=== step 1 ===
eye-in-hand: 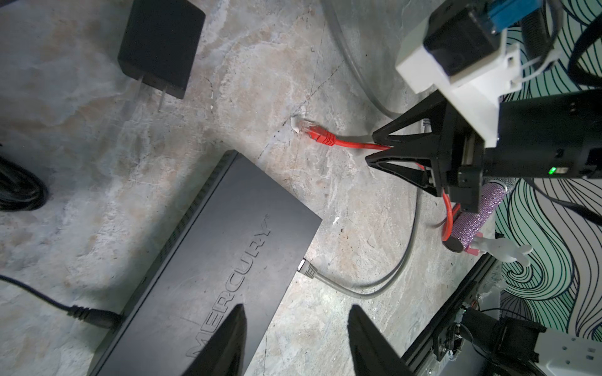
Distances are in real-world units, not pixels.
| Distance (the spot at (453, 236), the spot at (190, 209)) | 0.428 m. |
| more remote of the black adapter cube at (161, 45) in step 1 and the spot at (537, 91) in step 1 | The spot at (537, 91) in step 1. |
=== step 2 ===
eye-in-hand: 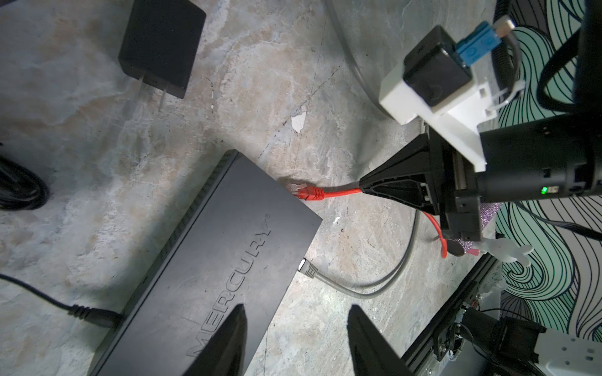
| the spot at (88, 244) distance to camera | 0.134 m. |
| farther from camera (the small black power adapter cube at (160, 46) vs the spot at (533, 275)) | The spot at (533, 275). |
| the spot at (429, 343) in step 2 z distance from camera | 0.410 m. |
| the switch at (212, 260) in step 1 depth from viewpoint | 0.151 m. |
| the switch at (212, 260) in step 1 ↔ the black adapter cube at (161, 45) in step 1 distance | 0.130 m. |
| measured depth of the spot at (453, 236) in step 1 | 0.378 m. |
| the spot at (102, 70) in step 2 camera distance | 0.129 m. |
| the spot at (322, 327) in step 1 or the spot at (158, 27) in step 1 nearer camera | The spot at (158, 27) in step 1. |
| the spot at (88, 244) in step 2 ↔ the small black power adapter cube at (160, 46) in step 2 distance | 0.123 m. |
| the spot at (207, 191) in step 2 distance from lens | 0.148 m. |
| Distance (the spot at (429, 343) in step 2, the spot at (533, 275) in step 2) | 0.442 m. |
